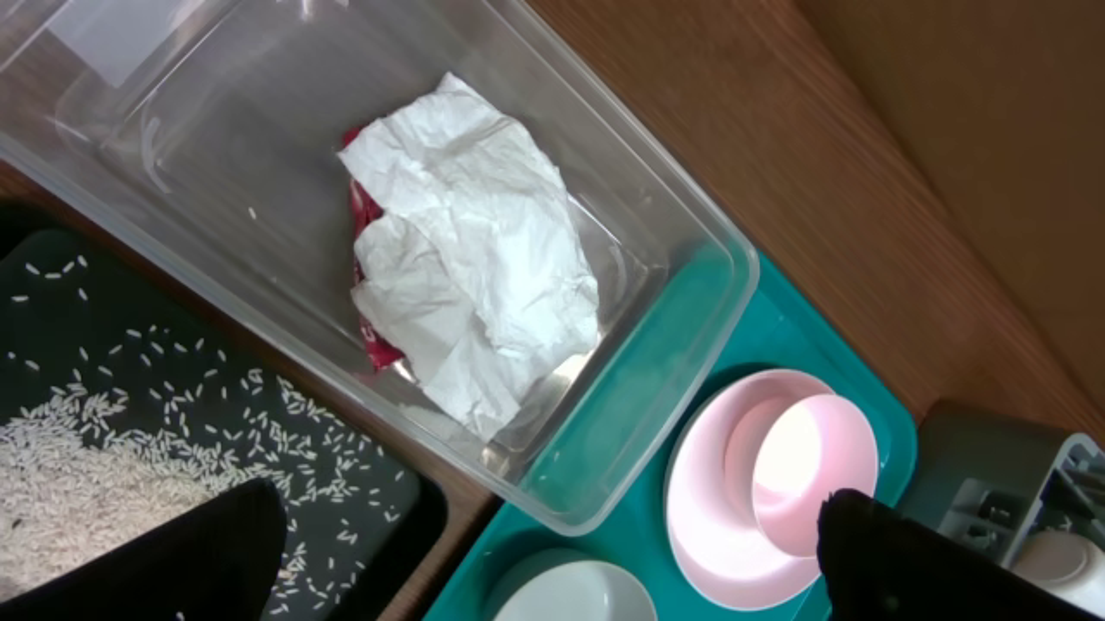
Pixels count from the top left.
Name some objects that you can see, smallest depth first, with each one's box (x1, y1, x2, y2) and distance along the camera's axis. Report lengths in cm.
red wrapper: [342, 128, 404, 371]; 29.1 cm
clear plastic bin: [0, 0, 758, 535]; 29.8 cm
white crumpled tissue: [338, 74, 599, 442]; 30.3 cm
pink plate: [665, 369, 832, 611]; 43.4 cm
teal tray: [425, 257, 917, 621]; 44.5 cm
pink cup: [725, 393, 879, 557]; 45.1 cm

